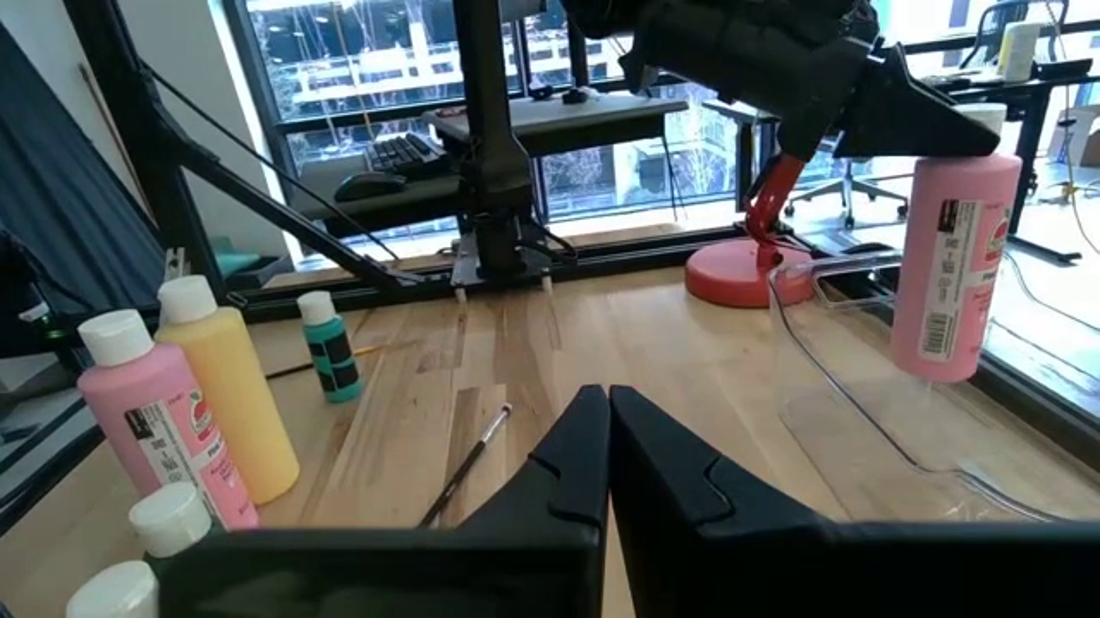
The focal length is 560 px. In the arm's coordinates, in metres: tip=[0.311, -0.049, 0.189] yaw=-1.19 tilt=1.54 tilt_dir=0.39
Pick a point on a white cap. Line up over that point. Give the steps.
White cap: pixel (983, 115)
Spot straight below the gripper: below the image
Error right in the image ≈ 0.216 m
Error up in the image ≈ 0.217 m
Image right, in the arm's axes = (cos(yaw), sin(yaw)) = (cos(-1.19), sin(-1.19)) = (0.372, -0.928)
Image up, in the arm's axes = (-sin(yaw), cos(yaw)) = (0.928, 0.372)
Move = error right × image right + error up × image up = 0.216 × (0.372, -0.928) + 0.217 × (0.928, 0.372) = (0.282, -0.120) m
New position = tip + move = (0.311, -0.049) + (0.282, -0.120) = (0.593, -0.169) m
Distance to move = √(0.282² + (-0.120)²) = 0.306 m
Lined up before the move (within 0.02 m)? 0.306 ≥ 0.02, so no
